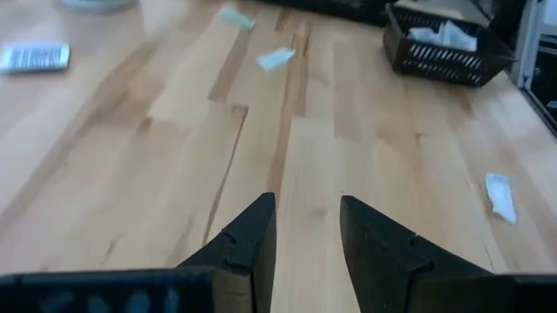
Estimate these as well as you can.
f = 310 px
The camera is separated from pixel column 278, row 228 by 226mm.
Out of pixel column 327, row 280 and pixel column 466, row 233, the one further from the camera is pixel column 466, row 233.
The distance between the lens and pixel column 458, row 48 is 374mm.
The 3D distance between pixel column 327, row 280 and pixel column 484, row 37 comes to 434mm.
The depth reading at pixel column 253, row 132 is 291mm.
